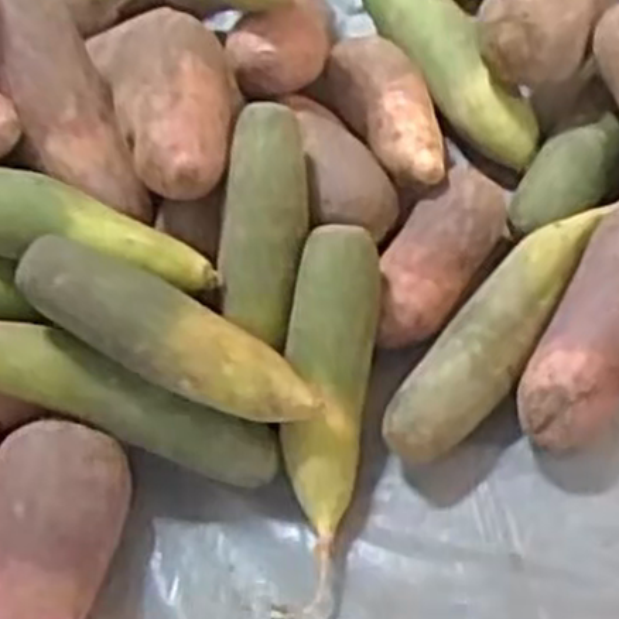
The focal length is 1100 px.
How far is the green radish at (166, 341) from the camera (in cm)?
61.9
